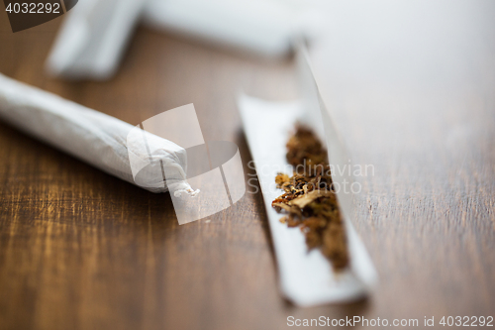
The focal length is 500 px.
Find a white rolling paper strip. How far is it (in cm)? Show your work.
Pixel: (286, 240)
Opposite edges: (272, 103), (332, 301)
Apparent span = √((332 - 272)² + (301 - 103)²) = 207 px
True span ≈ 5.3 cm
Distance from the camera = focal length · true span / apparent span = 500 · 5.3 / 207 = 12.8 cm
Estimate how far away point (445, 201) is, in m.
0.15
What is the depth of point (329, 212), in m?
0.13
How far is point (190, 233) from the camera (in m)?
0.14
